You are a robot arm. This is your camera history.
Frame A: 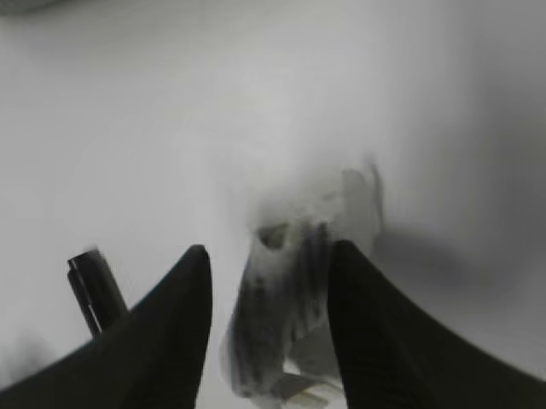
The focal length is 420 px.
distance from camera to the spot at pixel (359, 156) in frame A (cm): 13.5
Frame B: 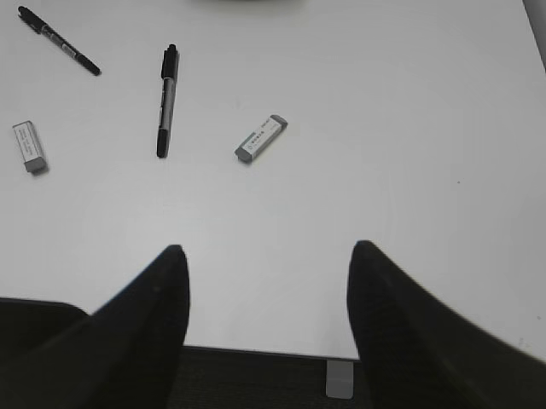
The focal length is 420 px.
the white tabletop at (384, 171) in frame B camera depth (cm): 38.5
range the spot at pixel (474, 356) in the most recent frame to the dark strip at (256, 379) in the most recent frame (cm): 99.4
